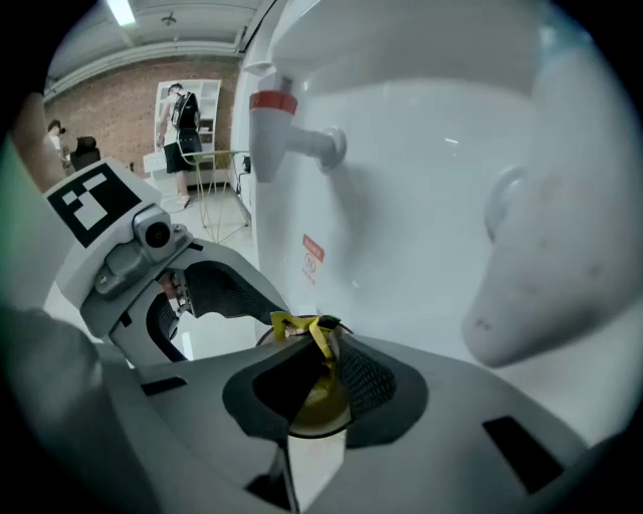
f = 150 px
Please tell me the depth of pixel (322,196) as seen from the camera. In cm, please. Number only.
11.1
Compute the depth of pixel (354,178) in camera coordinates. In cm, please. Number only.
8.5
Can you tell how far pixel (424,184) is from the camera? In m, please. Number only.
0.056
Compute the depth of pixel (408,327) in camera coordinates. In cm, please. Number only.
7.4
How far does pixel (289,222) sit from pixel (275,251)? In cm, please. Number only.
4.9
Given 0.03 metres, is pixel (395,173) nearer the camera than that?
no
